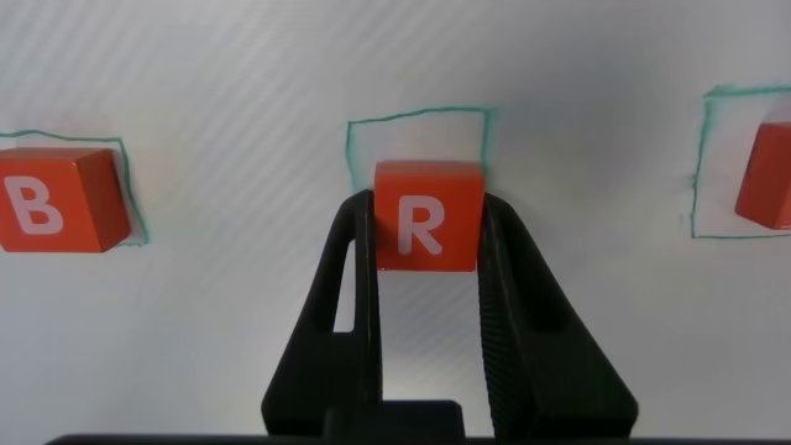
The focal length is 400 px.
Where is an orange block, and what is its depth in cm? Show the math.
Position in the image: (773, 179)
Opposite edges: (763, 122), (763, 225)
Apparent size = 225 − 122 = 103 px
True size ≈ 3.1 cm
Depth = focal length × true size / apparent size = 400 × 3.1 / 103 = 12.0 cm
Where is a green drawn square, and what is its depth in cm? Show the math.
Position in the image: (418, 142)
Opposite edges: (347, 158), (487, 134)
Apparent size = √((487 − 347)² + (158 − 134)²) = 142 px
True size ≈ 4.3 cm
Depth = focal length × true size / apparent size = 400 × 4.3 / 142 = 12.1 cm
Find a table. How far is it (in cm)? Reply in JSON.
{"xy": [247, 74], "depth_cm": 11.4}
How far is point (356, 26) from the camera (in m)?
0.110
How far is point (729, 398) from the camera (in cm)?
15.9
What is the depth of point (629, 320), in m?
0.145
